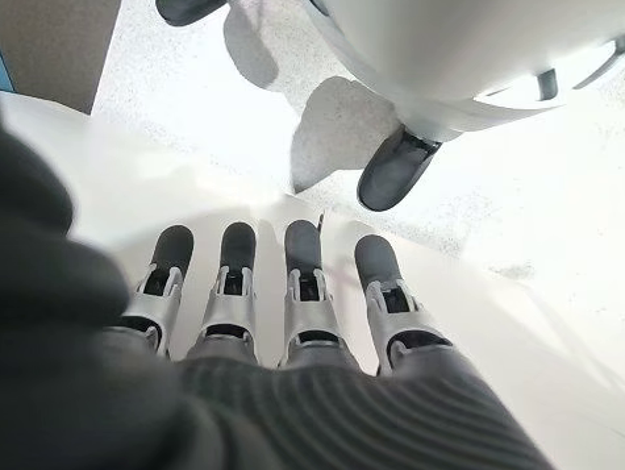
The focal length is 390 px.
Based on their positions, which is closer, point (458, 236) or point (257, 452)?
point (257, 452)

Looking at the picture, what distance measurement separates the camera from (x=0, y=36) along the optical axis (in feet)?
1.79

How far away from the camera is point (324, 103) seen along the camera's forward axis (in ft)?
1.76

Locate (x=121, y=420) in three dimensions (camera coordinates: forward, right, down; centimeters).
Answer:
(4.9, -2.6, 2.5)

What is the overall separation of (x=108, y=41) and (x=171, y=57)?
0.321 feet

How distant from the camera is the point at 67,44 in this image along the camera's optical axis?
537 mm

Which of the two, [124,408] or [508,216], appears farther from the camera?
[508,216]

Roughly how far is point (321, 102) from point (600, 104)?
0.33 metres

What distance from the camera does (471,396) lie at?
0.07m

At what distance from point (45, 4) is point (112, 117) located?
20.2 centimetres

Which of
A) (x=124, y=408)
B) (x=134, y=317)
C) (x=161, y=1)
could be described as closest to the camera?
(x=124, y=408)

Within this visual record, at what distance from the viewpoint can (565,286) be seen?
55.3 cm

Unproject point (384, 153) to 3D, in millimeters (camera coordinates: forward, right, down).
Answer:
(524, 88, -103)

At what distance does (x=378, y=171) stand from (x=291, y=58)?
7.58 inches

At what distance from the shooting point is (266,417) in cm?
6.1

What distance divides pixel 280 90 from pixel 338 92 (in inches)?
3.03

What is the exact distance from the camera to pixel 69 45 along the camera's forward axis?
21.14 inches

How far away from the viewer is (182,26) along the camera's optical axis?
1.774ft

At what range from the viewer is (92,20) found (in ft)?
1.75

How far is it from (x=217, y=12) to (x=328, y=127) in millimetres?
225

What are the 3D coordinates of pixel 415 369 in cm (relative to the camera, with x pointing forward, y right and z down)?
(8.2, 2.0, 2.6)

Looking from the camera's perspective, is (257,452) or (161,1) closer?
(257,452)

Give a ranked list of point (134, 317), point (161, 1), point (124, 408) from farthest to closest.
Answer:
point (161, 1), point (134, 317), point (124, 408)
